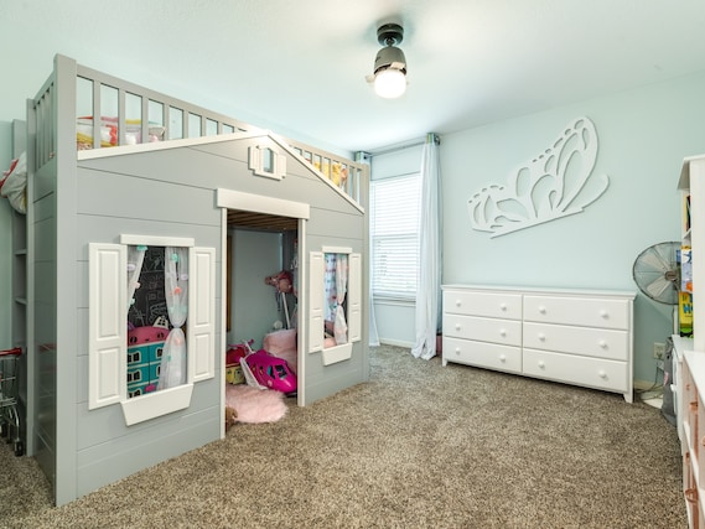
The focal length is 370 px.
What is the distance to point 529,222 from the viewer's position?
3573 mm

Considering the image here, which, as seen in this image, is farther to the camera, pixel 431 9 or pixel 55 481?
pixel 431 9

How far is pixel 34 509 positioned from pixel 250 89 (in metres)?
3.05

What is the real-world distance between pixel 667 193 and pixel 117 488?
4.13 m

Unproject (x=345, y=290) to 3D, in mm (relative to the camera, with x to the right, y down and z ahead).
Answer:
(-56, 216, 3083)

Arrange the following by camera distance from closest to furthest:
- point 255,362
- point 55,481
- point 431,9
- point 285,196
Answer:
point 55,481, point 431,9, point 285,196, point 255,362

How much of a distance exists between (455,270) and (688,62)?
2.54 m

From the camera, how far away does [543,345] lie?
309 centimetres

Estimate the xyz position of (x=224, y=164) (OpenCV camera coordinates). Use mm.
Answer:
(-757, -599, 2243)

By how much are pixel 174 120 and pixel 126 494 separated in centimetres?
274

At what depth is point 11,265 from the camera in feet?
7.81

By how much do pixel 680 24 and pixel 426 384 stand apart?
3.02 m

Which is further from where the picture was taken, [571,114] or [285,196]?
[571,114]

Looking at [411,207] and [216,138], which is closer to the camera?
[216,138]

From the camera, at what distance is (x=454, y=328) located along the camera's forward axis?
363cm

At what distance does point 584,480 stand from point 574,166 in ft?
8.76

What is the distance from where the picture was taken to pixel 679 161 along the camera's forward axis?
284cm

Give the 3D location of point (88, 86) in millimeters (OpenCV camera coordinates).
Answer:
(-1831, -1242, 2654)

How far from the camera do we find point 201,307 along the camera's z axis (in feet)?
6.94

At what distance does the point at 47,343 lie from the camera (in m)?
1.81

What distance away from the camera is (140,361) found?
1.93 m

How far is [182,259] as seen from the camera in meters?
2.06

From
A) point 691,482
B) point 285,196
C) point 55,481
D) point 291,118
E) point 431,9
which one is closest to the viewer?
point 691,482
